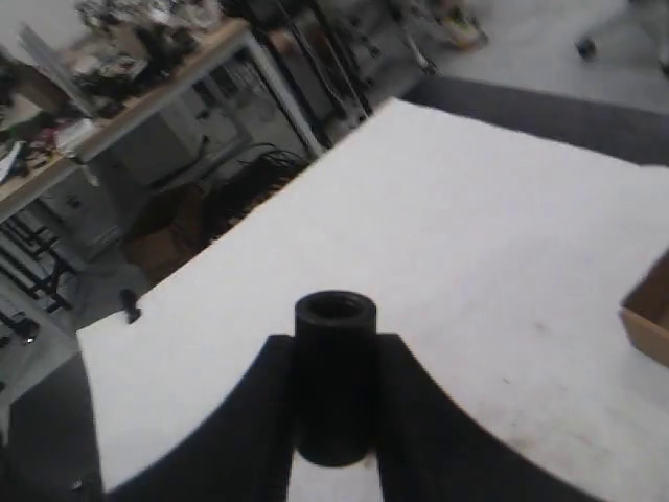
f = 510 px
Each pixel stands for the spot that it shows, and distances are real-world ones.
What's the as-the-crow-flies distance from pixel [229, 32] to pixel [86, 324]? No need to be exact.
The distance is about 1.4 metres.
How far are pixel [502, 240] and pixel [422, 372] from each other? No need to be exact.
I get 0.4 metres.
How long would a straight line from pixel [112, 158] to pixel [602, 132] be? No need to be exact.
My estimate is 3.0 metres.
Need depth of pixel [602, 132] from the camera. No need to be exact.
Pixel [602, 132] sits about 0.5 metres away.
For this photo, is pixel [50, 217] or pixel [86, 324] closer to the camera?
Pixel [86, 324] is closer.
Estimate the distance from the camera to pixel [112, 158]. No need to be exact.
Close to 3.0 metres.
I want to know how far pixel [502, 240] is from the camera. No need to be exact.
I'd estimate 0.5 metres.
